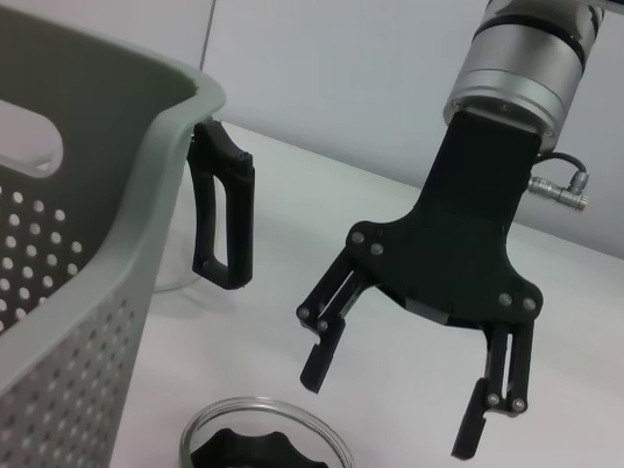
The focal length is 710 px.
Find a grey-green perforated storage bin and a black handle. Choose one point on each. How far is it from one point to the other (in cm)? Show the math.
Grey-green perforated storage bin: pixel (58, 249), depth ≈ 28.8 cm
Black handle: pixel (214, 156), depth ≈ 43.6 cm
Gap across the image ≈ 6.1 cm
Depth gap = 43.6 − 28.8 = 14.8 cm
Straight-line distance = √(gap across the image² + depth gap²) = √(6.1² + 14.8²) = 16.0 cm
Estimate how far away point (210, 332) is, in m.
0.45
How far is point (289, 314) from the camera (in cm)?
49.5
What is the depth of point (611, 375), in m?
0.54
